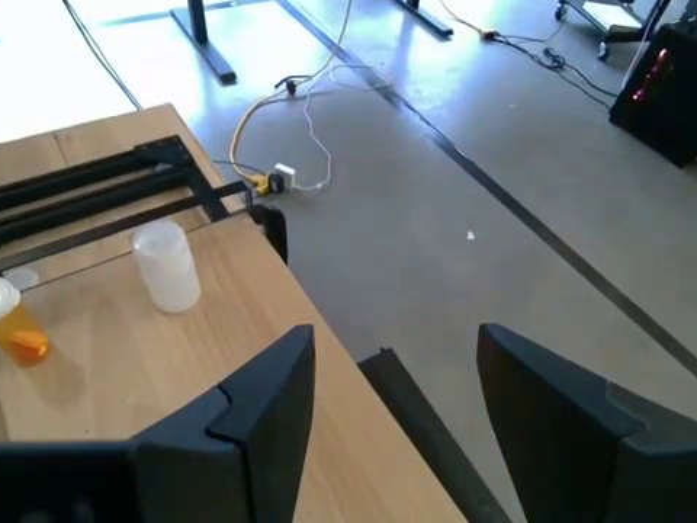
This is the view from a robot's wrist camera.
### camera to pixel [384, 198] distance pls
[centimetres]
~190.6 cm

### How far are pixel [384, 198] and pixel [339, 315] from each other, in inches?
~23.3 in

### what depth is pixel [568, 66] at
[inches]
~109.5 in

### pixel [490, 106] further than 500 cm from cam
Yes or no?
No

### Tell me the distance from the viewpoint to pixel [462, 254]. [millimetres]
~1757 mm

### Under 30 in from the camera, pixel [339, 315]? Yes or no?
No

